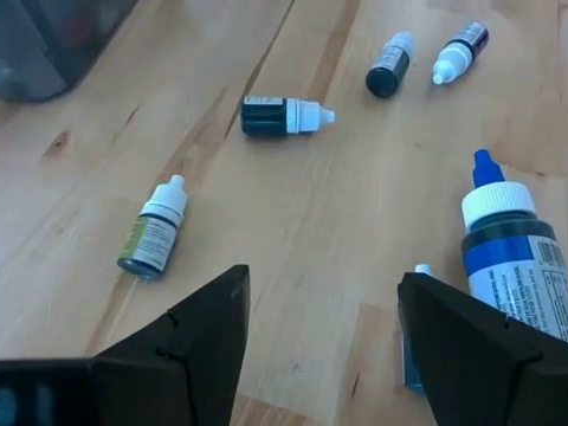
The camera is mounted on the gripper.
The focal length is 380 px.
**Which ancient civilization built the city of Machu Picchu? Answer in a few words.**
The Inca civilization

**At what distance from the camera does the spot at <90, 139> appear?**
206 millimetres.

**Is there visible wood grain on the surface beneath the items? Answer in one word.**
Yes

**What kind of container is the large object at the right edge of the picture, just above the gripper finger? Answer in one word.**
Bottle

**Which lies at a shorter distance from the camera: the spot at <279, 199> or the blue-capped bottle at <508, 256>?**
The blue-capped bottle at <508, 256>.

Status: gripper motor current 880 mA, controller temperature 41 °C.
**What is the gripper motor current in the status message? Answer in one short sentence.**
The gripper motor current is 880 mA.

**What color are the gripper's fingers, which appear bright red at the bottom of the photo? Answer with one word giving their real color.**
Black

